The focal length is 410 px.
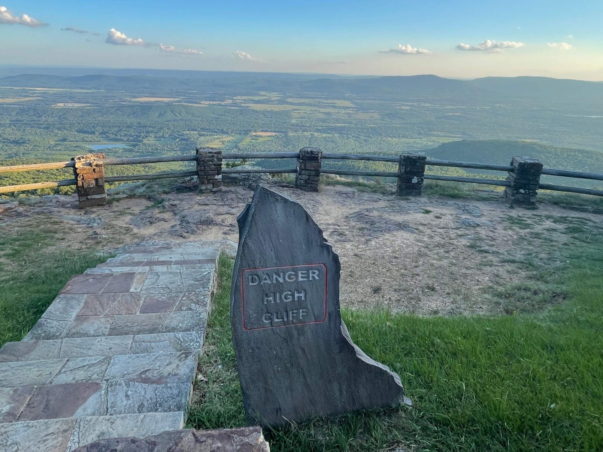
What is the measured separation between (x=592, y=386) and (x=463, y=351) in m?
0.86

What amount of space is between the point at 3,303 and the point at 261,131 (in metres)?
75.3

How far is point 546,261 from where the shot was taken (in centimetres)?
709

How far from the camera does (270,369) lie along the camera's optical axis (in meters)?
2.85

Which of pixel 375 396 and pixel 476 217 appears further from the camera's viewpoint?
pixel 476 217

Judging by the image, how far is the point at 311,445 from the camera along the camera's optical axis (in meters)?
2.66

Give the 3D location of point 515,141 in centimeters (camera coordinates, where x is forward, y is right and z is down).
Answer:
(5755, 2961, -1201)

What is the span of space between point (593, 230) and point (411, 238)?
12.6ft

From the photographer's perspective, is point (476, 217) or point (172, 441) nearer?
point (172, 441)

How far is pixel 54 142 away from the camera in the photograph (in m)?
57.2

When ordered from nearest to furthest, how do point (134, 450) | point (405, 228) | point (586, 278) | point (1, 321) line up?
point (134, 450) → point (1, 321) → point (586, 278) → point (405, 228)

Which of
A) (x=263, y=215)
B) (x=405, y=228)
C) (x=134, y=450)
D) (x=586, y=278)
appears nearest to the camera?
(x=134, y=450)

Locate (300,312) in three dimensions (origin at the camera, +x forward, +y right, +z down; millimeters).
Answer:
(2832, -14, 561)

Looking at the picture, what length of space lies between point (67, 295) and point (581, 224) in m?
9.65

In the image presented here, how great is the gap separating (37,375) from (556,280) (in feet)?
21.2

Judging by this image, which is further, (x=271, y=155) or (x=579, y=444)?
(x=271, y=155)

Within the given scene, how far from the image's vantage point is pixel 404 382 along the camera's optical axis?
3.23 meters

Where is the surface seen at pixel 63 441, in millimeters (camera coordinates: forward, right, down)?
(2230, -1248, 1107)

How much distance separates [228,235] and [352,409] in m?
5.43

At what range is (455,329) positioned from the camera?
409 centimetres

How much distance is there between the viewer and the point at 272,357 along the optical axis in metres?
2.84

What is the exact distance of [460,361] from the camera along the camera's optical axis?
3471 millimetres

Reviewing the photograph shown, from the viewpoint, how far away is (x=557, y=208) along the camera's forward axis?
10238mm
